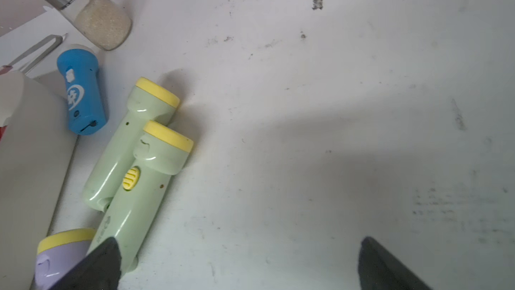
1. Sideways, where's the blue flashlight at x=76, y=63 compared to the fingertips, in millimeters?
It comes to 215 mm to the left.
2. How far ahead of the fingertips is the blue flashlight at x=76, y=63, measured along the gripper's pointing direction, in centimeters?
Something like 24.2 cm.
